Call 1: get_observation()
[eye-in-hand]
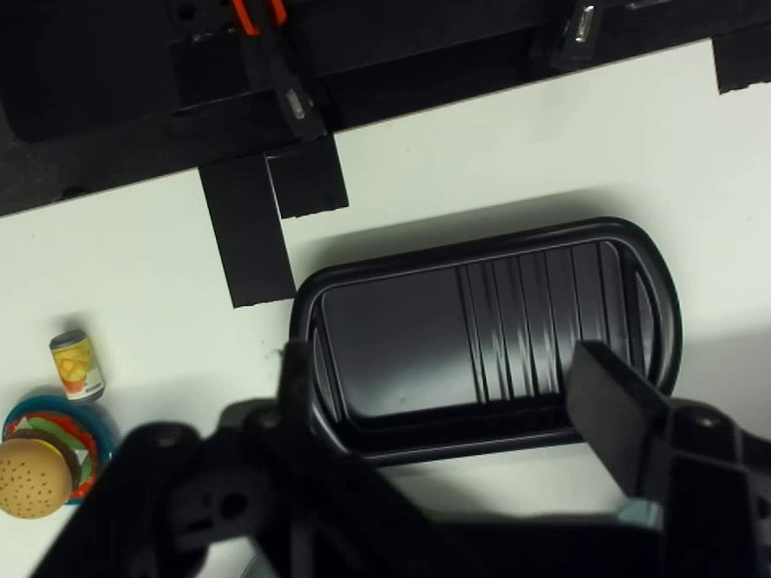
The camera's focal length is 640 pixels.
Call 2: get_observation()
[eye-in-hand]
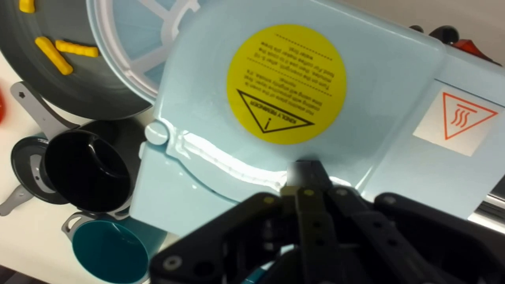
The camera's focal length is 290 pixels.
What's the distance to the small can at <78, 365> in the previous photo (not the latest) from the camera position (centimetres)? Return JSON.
{"value_cm": 49.5}
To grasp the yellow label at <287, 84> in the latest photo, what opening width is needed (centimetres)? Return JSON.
{"value_cm": 6.4}
